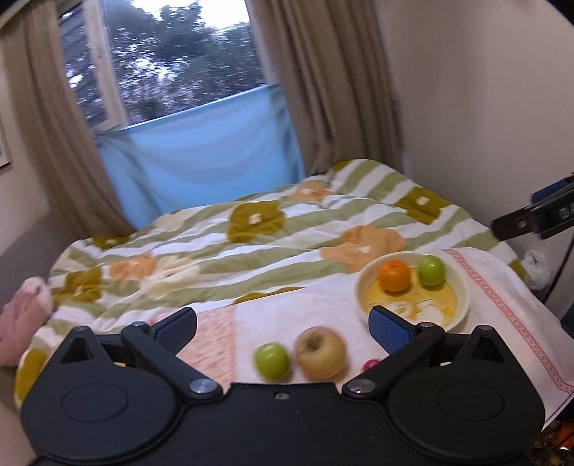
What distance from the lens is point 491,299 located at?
14.07 inches

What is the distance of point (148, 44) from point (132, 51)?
0.349 ft

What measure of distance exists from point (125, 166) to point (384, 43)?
1709 mm

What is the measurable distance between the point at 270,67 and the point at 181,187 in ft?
2.953

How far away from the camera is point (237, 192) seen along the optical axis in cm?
160.4

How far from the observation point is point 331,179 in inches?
53.40

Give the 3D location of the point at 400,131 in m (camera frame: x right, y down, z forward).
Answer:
(0.705, -0.705, 1.382)

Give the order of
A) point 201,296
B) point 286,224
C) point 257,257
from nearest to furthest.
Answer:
point 201,296
point 257,257
point 286,224

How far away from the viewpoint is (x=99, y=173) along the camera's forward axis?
4.071ft

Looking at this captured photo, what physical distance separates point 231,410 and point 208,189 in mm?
1626

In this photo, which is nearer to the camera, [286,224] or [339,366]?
[339,366]

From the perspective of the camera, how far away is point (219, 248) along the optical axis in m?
1.041

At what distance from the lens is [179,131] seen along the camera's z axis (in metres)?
1.374

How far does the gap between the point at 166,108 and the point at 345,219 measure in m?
1.209

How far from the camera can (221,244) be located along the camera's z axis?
105.7cm

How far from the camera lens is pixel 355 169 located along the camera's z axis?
1233mm

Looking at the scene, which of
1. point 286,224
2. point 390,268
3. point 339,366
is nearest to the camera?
point 339,366

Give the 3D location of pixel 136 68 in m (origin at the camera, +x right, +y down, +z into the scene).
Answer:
(-0.870, -1.075, 1.144)

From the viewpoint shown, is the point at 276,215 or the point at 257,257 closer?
the point at 257,257

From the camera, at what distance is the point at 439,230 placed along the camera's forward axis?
2.656 feet

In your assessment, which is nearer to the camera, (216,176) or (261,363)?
(261,363)

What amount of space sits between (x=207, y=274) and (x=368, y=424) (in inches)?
36.12

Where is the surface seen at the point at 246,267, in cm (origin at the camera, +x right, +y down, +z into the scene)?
(-12.4, 6.6, 91.8)
